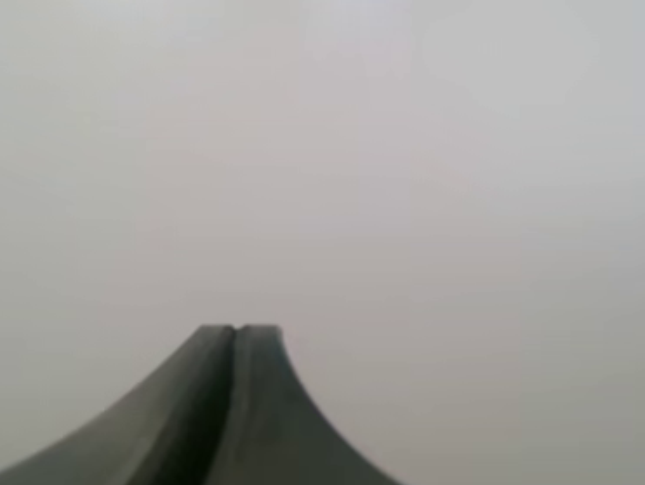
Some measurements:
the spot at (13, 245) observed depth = 584 mm
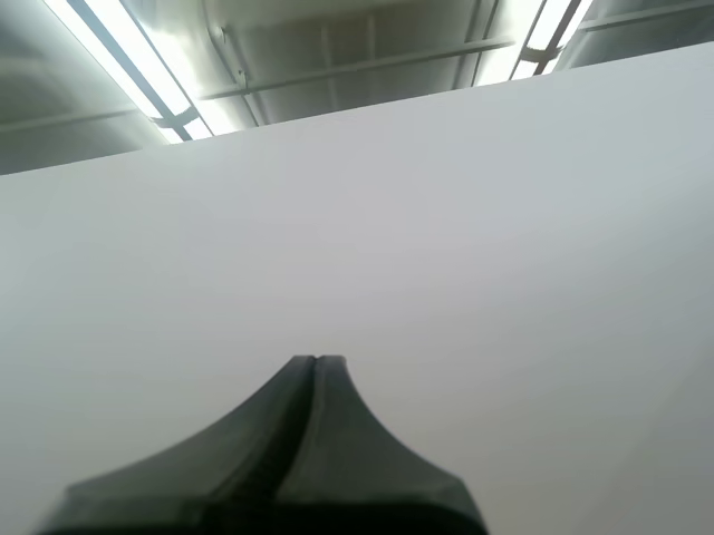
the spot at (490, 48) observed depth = 2226 mm
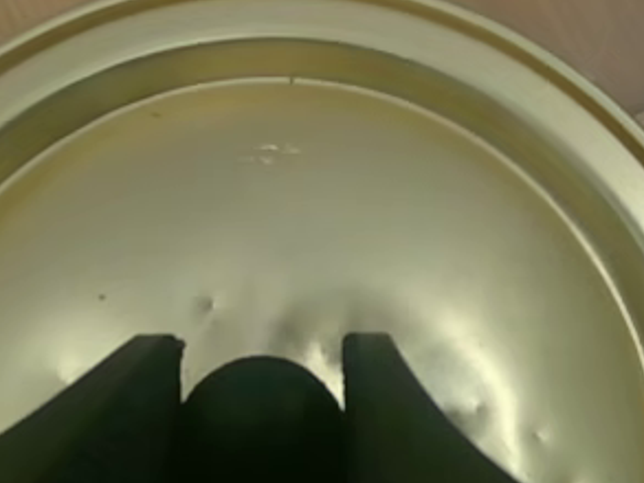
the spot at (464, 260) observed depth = 152 mm
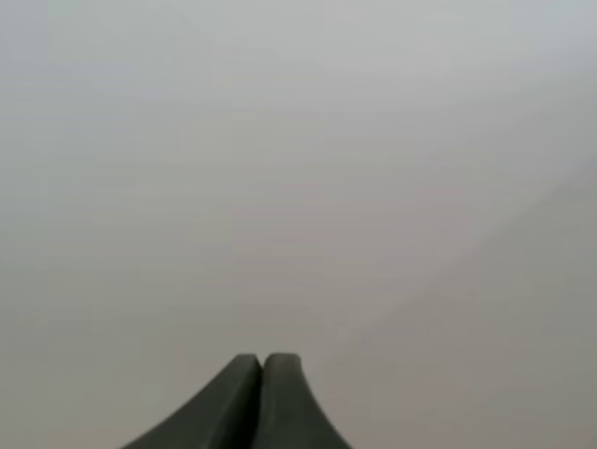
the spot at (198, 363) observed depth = 641 mm
